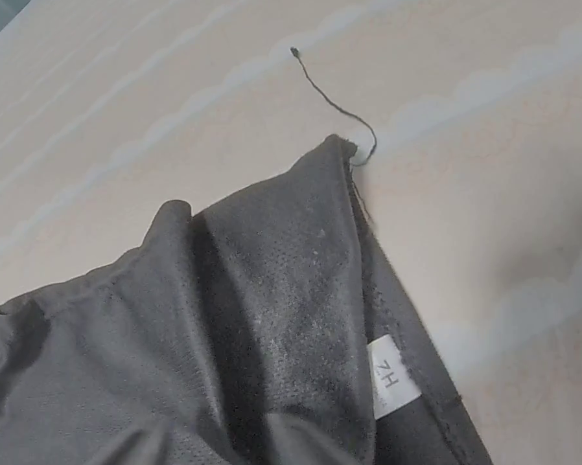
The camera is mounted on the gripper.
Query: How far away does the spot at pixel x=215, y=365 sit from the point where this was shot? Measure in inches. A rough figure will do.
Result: About 5in
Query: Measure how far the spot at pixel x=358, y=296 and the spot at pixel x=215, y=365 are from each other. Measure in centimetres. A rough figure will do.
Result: About 6cm
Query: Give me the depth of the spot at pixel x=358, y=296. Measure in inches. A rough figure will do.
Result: About 4in
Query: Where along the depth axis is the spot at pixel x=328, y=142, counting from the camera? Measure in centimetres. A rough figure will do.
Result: About 13cm
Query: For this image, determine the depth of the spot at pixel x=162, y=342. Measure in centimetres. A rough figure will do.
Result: About 13cm
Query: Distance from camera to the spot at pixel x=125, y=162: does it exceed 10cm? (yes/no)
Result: Yes
